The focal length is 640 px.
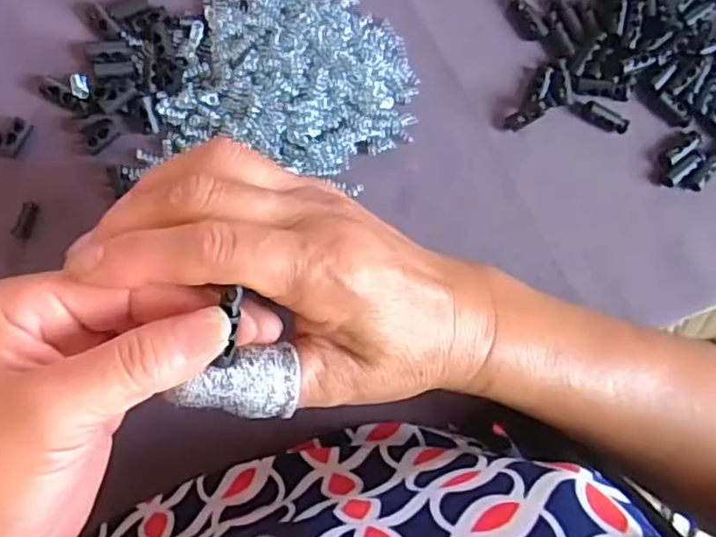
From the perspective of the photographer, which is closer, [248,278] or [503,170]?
[248,278]

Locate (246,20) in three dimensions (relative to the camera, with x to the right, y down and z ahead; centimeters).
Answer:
(-5.3, -11.8, 29.3)

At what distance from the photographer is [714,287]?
38.9cm

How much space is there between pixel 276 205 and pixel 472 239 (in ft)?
0.524

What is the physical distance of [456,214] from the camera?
342 millimetres

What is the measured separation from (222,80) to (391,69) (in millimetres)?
85

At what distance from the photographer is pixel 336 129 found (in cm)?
31.0

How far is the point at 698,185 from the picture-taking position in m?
0.369

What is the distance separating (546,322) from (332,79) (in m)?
0.144

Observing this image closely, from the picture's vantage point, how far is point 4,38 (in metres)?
0.278

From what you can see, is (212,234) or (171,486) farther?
(171,486)

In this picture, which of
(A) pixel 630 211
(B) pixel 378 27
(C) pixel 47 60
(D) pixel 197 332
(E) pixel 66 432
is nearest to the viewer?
(E) pixel 66 432

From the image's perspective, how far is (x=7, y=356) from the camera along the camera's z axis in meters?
0.184

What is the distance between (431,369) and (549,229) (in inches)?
5.88

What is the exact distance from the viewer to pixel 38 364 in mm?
187

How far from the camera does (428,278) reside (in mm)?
242

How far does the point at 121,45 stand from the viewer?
11.24 inches

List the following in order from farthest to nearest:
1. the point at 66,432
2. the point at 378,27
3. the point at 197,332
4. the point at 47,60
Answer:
the point at 378,27, the point at 47,60, the point at 197,332, the point at 66,432

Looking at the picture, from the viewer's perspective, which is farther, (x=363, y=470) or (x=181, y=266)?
(x=363, y=470)

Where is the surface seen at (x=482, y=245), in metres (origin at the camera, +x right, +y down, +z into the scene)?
(0.064, -0.013, 0.347)

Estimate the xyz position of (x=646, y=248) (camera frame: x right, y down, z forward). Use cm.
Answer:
(15.6, -1.2, 37.2)

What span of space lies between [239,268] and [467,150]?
18.5 centimetres

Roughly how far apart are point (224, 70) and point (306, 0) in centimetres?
5.4
